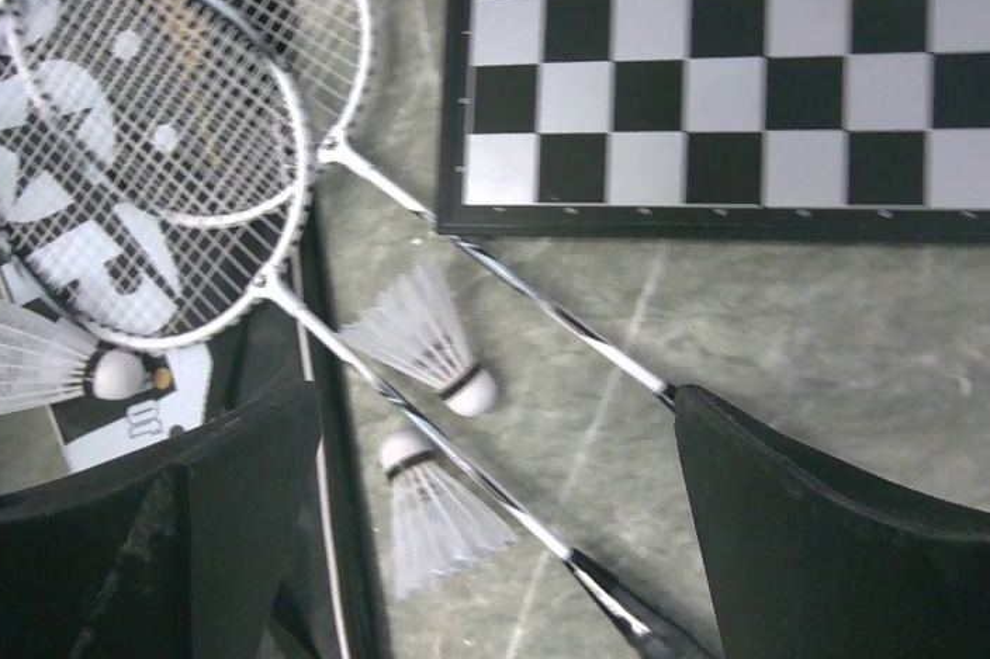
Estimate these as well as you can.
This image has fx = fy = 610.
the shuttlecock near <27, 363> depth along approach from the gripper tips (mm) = 106
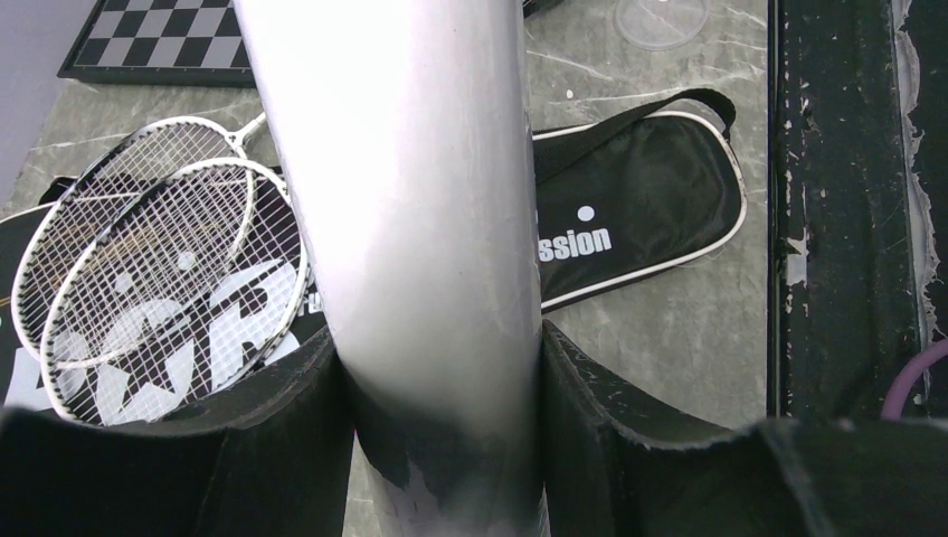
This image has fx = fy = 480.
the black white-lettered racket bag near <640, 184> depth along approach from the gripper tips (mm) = 159
